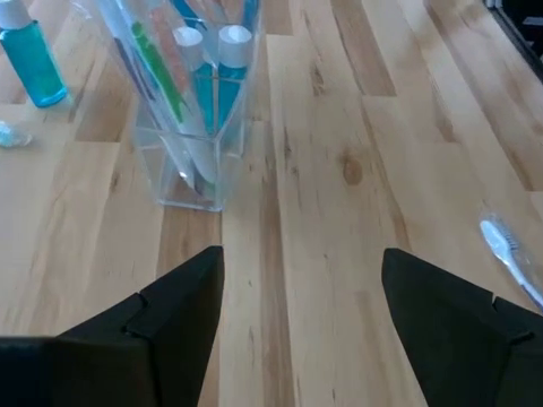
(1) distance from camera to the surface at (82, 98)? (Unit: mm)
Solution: 339 mm
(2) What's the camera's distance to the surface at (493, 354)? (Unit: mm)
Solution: 62 mm
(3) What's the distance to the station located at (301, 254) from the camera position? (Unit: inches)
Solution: 10.5 in
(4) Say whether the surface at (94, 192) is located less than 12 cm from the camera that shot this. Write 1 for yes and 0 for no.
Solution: 0
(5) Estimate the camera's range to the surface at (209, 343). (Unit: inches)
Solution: 3.6 in
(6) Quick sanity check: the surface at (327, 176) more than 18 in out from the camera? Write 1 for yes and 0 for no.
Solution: 0
